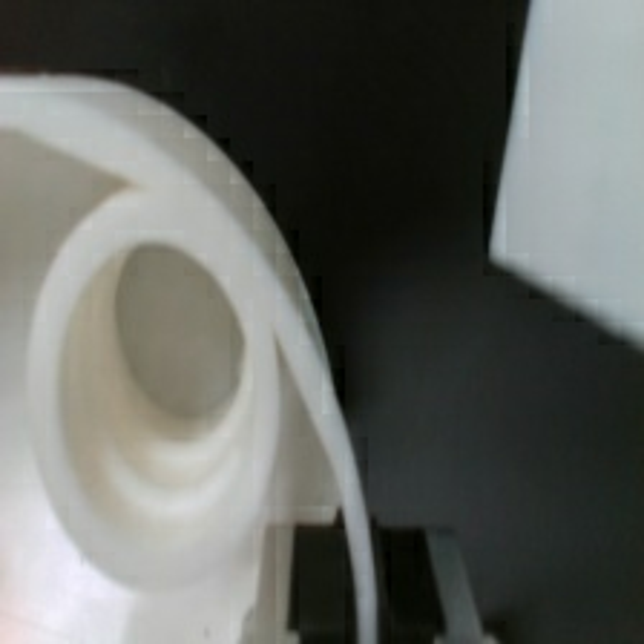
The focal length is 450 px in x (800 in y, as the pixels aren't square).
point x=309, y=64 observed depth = 9 cm
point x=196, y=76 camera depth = 9 cm
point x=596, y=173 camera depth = 8 cm
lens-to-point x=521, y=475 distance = 11 cm
